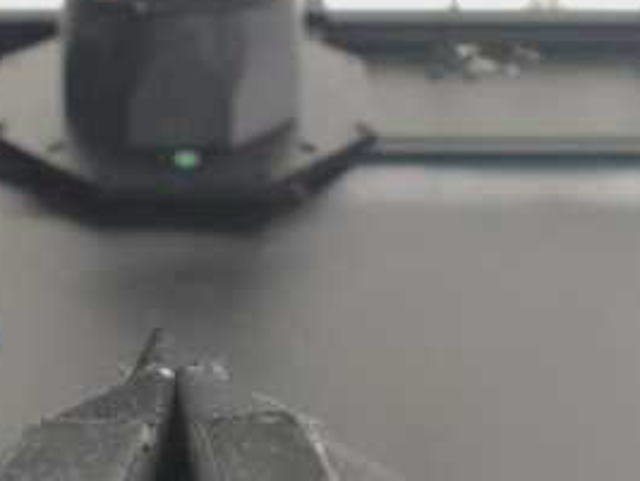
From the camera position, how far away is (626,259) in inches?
28.63

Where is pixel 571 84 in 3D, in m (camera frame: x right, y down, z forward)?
(0.145, -0.090, 0.904)

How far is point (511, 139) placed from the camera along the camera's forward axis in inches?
32.02

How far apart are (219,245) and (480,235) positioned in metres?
0.13

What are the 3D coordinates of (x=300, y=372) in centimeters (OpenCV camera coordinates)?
(-0.8, 5.4, 62.3)

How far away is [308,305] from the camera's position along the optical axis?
673 mm

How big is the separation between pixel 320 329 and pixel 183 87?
0.463ft

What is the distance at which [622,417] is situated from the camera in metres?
0.61

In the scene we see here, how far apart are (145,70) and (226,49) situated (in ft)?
0.13

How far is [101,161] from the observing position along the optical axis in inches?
28.84

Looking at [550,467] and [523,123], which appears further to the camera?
[523,123]

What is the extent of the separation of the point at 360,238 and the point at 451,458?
17.9cm

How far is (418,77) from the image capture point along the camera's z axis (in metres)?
0.91

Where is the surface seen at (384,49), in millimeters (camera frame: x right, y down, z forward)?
(39, -115, 934)

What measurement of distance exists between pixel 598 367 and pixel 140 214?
0.24 metres

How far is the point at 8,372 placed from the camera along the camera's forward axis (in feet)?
2.02

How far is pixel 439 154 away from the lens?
80.4 cm

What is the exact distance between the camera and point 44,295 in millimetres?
667

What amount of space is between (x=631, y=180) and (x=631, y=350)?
173 millimetres
